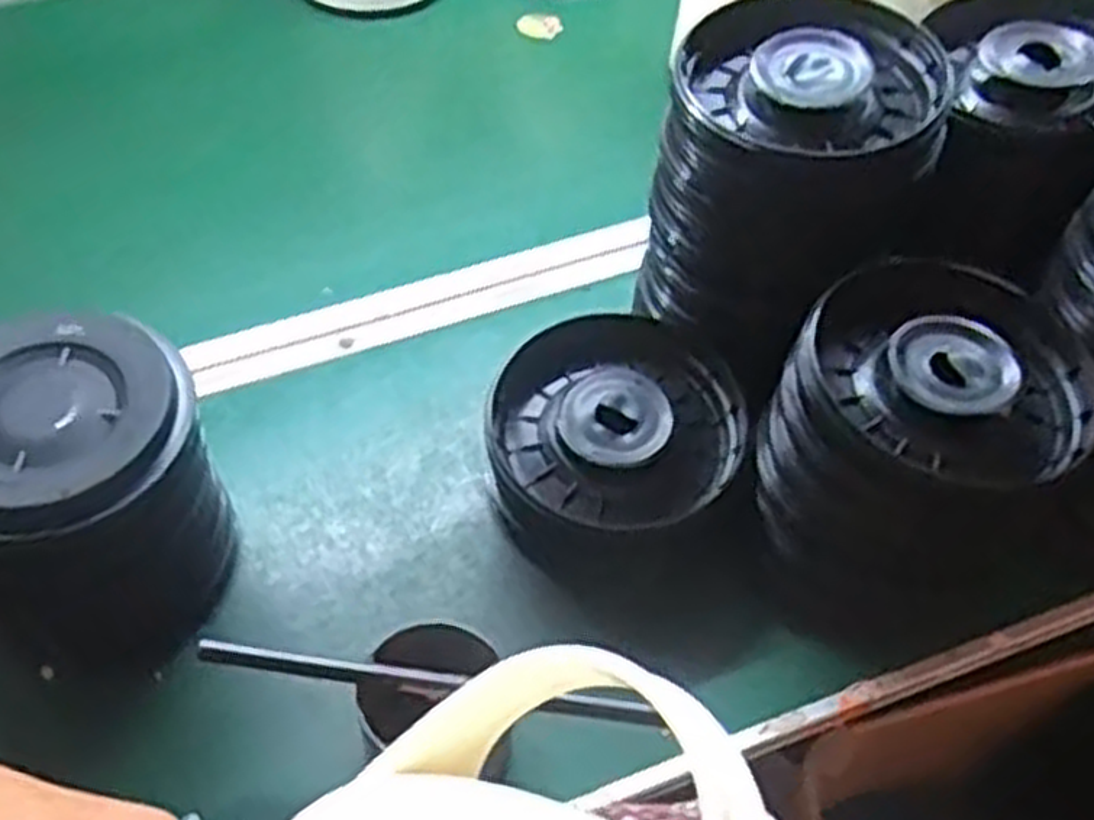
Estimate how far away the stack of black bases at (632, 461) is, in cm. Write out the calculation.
Edge pixels: (485, 446), (749, 446)
Actual size ≈ 14.6 cm
Size in pixels = 749 - 485 = 264 px
Focal length ≈ 1100 px
Distance from the camera = focal length * actual size / size in pixels = 1100 * 14.6 / 264 = 60.8 cm
